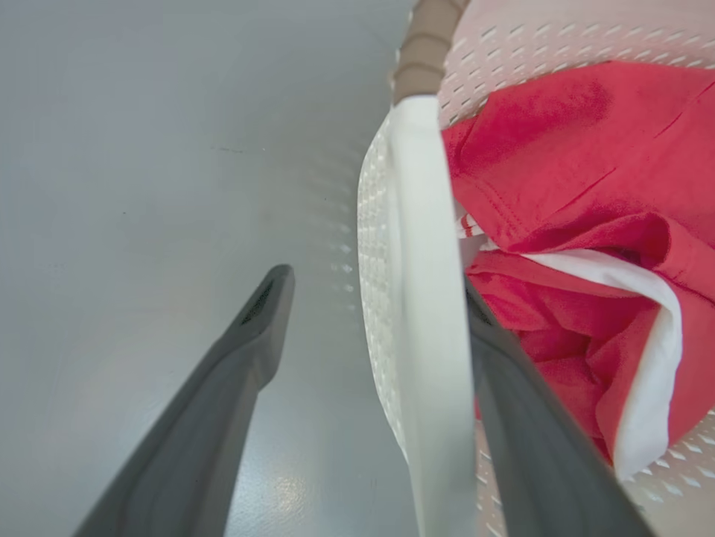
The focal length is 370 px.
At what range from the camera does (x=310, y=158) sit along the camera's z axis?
222mm

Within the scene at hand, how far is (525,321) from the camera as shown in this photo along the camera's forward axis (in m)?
0.177

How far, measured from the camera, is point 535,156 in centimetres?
16.1

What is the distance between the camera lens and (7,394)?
7.47 inches

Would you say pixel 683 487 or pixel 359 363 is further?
pixel 359 363

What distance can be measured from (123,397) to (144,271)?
7.4cm

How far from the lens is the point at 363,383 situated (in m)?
0.243

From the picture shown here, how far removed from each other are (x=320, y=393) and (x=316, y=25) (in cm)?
22.8

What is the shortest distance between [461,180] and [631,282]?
8.2cm

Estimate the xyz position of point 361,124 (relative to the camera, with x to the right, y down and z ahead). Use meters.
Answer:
(0.003, -0.088, 0.220)

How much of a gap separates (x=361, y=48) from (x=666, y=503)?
0.275 meters

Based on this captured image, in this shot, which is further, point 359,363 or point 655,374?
point 359,363

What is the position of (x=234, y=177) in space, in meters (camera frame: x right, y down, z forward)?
(-0.073, -0.054, 0.213)

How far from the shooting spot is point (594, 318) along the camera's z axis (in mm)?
167

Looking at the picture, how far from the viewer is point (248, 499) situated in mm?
227

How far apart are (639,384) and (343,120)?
0.200 meters

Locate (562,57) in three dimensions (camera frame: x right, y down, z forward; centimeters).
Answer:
(8.8, -9.0, 15.0)

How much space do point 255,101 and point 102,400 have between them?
195 mm

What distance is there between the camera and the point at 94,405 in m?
0.202

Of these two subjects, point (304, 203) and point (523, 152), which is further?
point (304, 203)

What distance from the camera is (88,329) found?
19.9 centimetres
